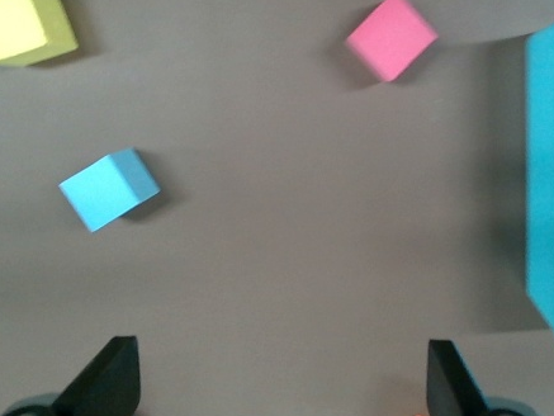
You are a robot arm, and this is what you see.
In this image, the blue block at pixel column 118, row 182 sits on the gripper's left.
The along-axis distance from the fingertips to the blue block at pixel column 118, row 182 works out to 0.324 metres.
